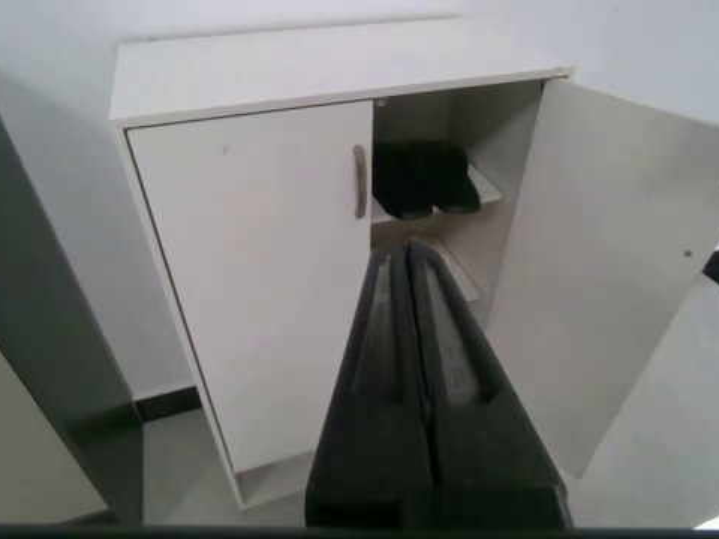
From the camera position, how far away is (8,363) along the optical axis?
0.491 m

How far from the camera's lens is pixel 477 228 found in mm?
719

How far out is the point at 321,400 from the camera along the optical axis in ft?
2.215

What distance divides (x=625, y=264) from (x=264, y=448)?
53.2cm

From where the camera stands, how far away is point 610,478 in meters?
0.877

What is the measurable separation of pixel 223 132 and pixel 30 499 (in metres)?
0.540

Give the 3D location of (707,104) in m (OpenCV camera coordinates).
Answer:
(0.670, -0.319, 0.926)

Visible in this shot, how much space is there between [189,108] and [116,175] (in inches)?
11.76

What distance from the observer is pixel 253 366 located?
59.9 cm

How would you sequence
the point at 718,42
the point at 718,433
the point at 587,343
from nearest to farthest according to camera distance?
the point at 587,343, the point at 718,42, the point at 718,433

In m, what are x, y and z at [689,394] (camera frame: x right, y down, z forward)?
(0.799, 0.303, 1.155)

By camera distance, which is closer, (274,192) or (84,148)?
(274,192)

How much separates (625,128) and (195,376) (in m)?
0.538

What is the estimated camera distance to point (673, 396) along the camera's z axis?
1147 mm

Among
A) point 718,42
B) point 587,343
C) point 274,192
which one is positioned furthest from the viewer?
point 718,42

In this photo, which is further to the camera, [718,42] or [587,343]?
[718,42]

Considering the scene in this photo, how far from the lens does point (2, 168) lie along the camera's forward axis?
1.775ft

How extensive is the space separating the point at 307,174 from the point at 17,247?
0.343 metres

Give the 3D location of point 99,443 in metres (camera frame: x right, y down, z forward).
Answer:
(-0.354, 0.238, 0.662)

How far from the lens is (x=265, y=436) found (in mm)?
686

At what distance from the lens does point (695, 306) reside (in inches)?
51.97

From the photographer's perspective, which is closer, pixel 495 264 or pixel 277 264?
pixel 277 264

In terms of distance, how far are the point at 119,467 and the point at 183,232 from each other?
449 mm
